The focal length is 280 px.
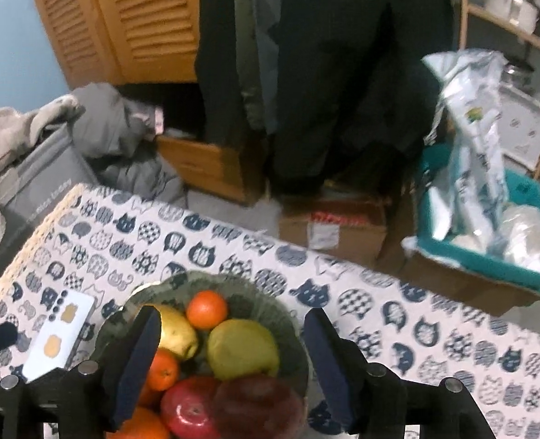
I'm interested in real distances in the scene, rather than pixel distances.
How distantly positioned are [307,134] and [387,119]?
0.164 meters

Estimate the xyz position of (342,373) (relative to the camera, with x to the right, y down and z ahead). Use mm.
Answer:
(23, 45, 74)

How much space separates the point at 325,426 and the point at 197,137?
849mm

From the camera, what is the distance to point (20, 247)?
0.394m

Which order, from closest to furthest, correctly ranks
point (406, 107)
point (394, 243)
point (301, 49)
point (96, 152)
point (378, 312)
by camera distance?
point (378, 312) < point (301, 49) < point (406, 107) < point (394, 243) < point (96, 152)

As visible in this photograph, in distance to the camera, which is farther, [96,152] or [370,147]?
[96,152]

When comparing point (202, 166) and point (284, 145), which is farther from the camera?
point (202, 166)

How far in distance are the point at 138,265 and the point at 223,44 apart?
41.8 cm

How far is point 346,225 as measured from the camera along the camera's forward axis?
2.188ft

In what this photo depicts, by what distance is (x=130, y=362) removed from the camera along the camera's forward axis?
0.073m

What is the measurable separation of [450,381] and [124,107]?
2.811ft

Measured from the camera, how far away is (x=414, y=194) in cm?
50.3

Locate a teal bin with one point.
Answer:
[487,239]

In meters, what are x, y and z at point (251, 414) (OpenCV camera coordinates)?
(-0.009, 0.136, 0.165)

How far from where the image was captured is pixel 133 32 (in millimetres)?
576

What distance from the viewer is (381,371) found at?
73 millimetres

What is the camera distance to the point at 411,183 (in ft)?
1.715

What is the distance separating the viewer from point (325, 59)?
0.373 meters

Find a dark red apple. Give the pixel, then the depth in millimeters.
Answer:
[259,409], 168 millimeters
